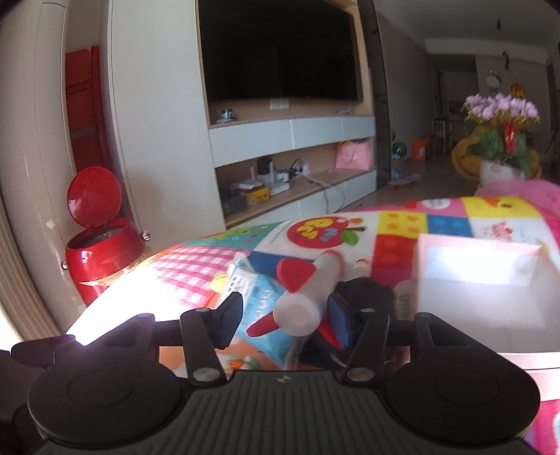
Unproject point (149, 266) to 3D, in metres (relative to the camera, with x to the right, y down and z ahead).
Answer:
(-0.272, 0.061, 0.476)

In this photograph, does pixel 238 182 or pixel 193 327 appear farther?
pixel 238 182

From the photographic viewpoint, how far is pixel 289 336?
22.9 centimetres

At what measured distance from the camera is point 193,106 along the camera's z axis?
1066 millimetres

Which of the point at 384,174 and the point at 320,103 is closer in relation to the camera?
the point at 320,103

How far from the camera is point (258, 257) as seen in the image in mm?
439

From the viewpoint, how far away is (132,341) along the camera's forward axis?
7.1cm

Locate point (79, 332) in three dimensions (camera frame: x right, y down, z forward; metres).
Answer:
(-0.311, 0.146, 0.287)

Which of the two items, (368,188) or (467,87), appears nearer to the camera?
(368,188)

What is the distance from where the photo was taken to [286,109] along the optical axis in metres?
1.676

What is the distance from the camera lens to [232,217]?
4.719 feet

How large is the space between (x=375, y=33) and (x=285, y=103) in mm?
1638

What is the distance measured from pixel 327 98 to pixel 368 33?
116.6cm

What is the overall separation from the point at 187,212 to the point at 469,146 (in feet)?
4.801

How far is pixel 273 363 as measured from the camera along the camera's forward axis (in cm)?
24.0

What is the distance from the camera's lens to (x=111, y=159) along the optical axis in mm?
1012

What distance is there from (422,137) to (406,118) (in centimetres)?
102.5
